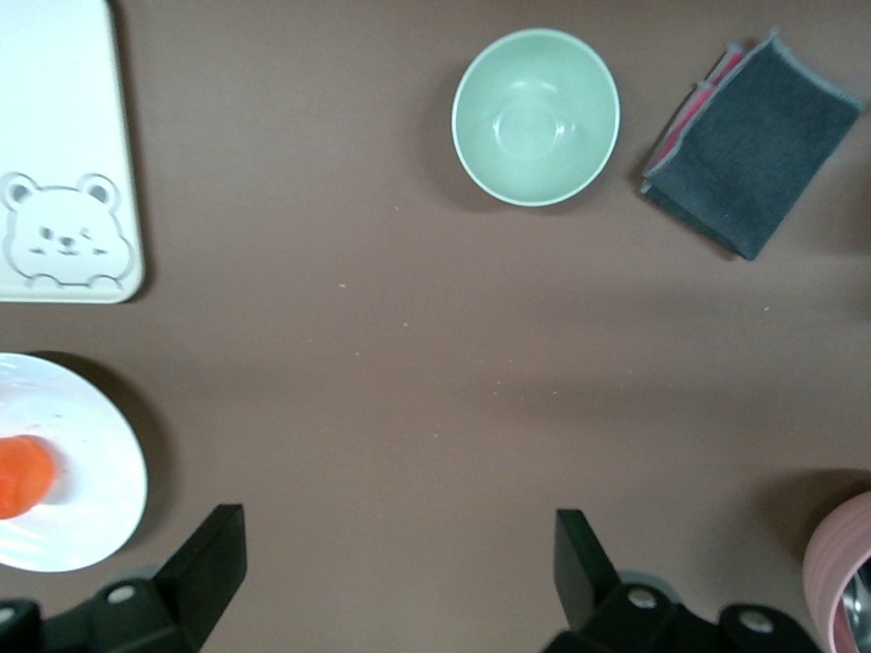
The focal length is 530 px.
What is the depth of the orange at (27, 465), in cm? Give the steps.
Real size ≈ 6.9 cm
Endpoints: (27, 436), (27, 509)
Size in pixels = 509 - 436 = 73 px
Distance from the camera = focal length * real size / size in pixels = 530 * 6.9 / 73 = 50.1 cm
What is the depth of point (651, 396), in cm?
48.0
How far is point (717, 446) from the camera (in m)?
0.489
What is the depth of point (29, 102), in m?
0.436
